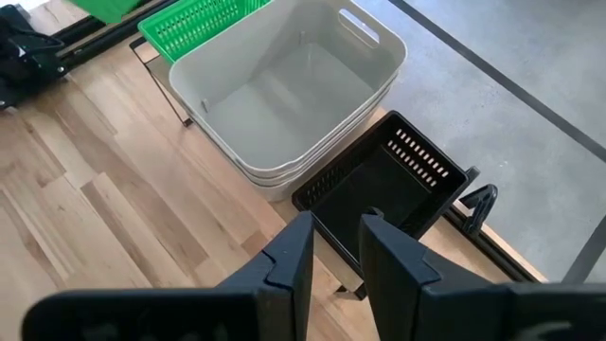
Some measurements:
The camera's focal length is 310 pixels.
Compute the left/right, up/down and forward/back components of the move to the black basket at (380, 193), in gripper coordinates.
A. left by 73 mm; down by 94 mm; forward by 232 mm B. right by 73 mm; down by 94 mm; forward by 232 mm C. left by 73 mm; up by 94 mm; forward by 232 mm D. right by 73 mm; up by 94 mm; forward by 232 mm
B. right by 73 mm; down by 94 mm; forward by 232 mm
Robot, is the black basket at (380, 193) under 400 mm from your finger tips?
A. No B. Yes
B. Yes
